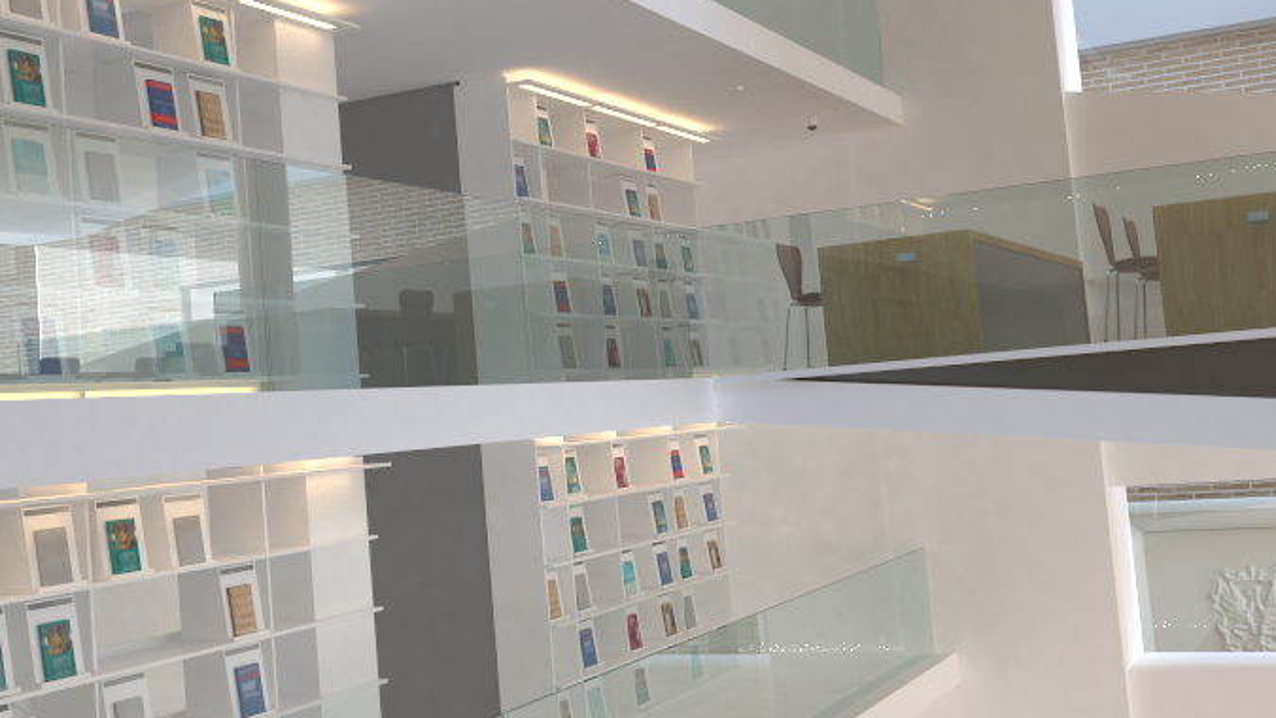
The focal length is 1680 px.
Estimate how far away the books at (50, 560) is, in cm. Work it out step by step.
Edge pixels: (49, 527), (57, 585)
Physical size ≈ 21.0 cm
Apparent size = √((57 − 49)² + (585 − 527)²) = 59 px
Depth = focal length × physical size / apparent size = 1680 × 21.0 / 59 = 598.0 cm
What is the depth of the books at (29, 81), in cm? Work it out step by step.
Edge pixels: (23, 50), (30, 105)
Physical size ≈ 20.2 cm
Apparent size = √((30 − 23)² + (105 − 50)²) = 55 px
Depth = focal length × physical size / apparent size = 1680 × 20.2 / 55 = 617.0 cm
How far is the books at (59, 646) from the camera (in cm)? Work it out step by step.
Edge pixels: (53, 621), (61, 679)
Physical size ≈ 20.8 cm
Apparent size = √((61 − 53)² + (679 − 621)²) = 59 px
Depth = focal length × physical size / apparent size = 1680 × 20.8 / 59 = 592.3 cm
